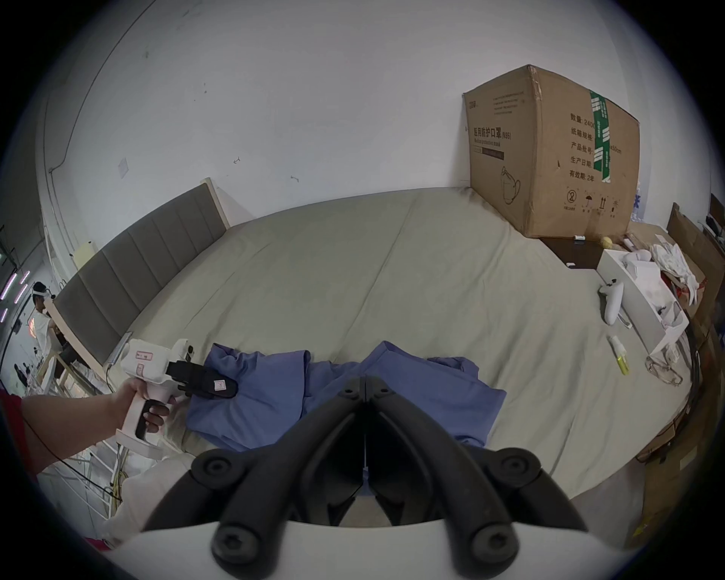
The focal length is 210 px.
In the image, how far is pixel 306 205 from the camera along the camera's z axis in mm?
1110

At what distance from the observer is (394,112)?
2.558 ft

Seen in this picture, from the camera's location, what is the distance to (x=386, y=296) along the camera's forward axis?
407 mm

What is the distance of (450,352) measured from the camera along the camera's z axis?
0.289 meters

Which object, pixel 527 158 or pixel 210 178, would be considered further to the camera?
pixel 210 178

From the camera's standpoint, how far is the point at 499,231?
0.533m

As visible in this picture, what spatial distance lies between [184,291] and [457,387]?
0.904m

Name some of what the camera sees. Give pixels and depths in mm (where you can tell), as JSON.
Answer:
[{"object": "grey padded headboard", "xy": [129, 255]}, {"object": "big cardboard box", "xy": [549, 156]}, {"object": "blue shirt", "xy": [432, 392], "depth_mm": 227}]

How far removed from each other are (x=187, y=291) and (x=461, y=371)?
0.877 m

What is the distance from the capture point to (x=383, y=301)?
39.7cm

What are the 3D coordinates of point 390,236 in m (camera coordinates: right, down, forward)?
(0.082, -0.154, 0.604)

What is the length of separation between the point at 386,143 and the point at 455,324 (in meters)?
0.959

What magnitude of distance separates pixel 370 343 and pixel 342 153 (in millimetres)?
997

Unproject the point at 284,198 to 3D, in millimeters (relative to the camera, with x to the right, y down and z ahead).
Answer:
(-456, -538, 1125)

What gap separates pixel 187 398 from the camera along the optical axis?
0.283 meters

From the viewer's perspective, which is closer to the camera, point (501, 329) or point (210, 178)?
point (501, 329)

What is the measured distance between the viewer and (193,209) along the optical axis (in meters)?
0.933

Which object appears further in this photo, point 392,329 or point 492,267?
point 492,267
